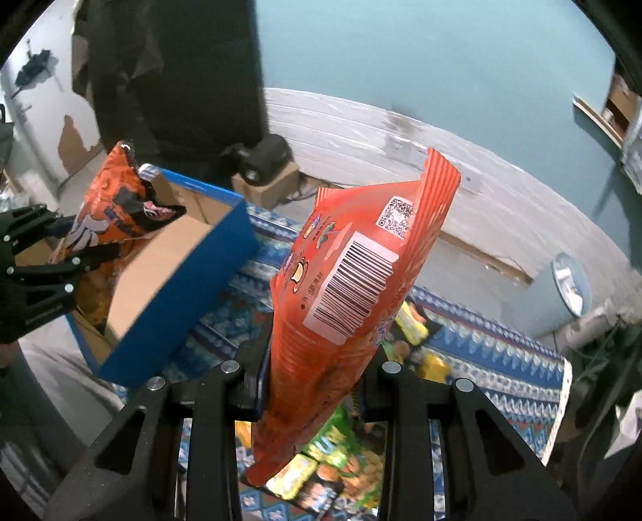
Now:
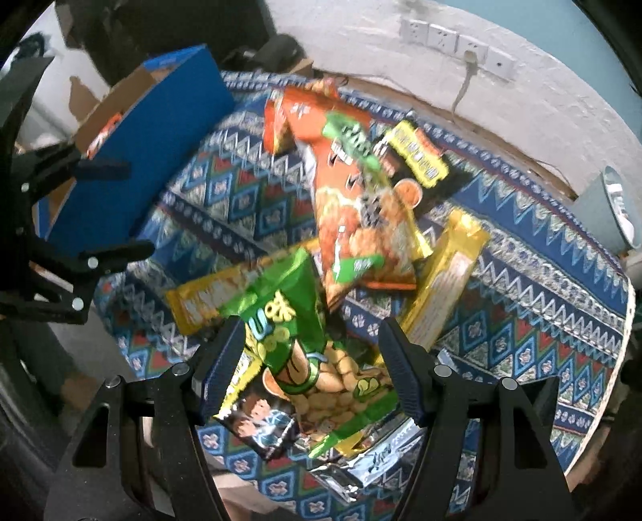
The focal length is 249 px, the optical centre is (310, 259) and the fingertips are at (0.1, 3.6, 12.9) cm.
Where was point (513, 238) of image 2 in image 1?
[468, 363]
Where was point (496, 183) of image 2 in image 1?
[459, 328]
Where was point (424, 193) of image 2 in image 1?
[411, 348]
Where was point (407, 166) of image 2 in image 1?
[402, 332]
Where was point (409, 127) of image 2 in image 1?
[406, 304]
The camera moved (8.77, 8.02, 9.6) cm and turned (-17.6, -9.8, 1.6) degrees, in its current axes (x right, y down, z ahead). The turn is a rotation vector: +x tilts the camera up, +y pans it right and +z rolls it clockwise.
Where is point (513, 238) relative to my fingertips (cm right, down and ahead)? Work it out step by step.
In image 1: (468, 363)
Lens distortion: too large to triangulate
Depth ≈ 18.3 cm
Right of the camera ≈ 20.0 cm
Down from the camera ≈ -2.0 cm
From the fingertips = (right, down, depth) - fingertips = (20.0, -2.0, 18.3) - (0.1, 3.6, 12.9) = (19.9, -5.6, 5.4) cm
If I closed now, would that point be between the fingertips? no
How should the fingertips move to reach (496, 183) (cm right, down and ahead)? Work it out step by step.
In image 1: (459, 328)
Lens distortion: too large to triangulate
Depth ≈ 18.9 cm
Right of the camera ≈ 18.7 cm
Down from the camera ≈ -7.6 cm
From the fingertips = (right, down, depth) - fingertips = (18.7, -7.6, 18.9) - (0.1, 3.6, 12.9) = (18.6, -11.2, 6.0) cm
If I closed now, would that point be between the fingertips? no
